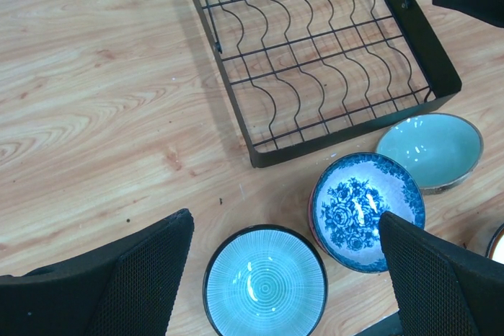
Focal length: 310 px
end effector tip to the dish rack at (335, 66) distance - 14.4 in
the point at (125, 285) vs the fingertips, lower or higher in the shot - lower
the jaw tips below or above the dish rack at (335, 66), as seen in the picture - below
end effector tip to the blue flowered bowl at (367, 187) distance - 8.5 in
